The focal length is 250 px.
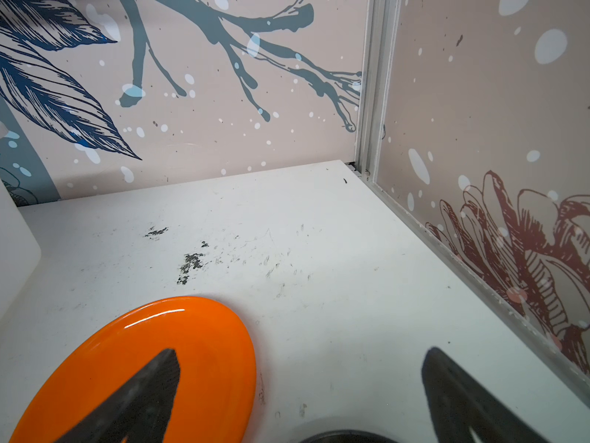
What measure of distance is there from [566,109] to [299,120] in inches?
14.31

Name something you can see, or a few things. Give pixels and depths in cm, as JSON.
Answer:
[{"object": "orange plate", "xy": [199, 347], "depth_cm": 21.1}]

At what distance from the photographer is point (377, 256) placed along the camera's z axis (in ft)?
0.96

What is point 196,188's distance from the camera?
17.38 inches

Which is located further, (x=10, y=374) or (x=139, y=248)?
(x=139, y=248)

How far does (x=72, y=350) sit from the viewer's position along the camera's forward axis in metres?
0.21

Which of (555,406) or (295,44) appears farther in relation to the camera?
(295,44)

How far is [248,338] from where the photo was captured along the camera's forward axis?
20.3 cm

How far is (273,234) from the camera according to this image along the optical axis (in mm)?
334

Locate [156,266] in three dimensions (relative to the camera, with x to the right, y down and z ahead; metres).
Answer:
(-0.161, 0.049, 0.295)

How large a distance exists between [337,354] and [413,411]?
0.201ft

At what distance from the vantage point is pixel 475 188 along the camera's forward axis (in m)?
0.29

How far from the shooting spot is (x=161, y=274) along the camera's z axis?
28.3cm

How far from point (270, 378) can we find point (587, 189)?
0.950ft

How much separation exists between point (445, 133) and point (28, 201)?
2.175 feet

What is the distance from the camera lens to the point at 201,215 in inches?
14.82

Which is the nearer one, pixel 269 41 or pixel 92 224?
pixel 92 224

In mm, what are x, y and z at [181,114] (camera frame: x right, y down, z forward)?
(-193, -170, 427)
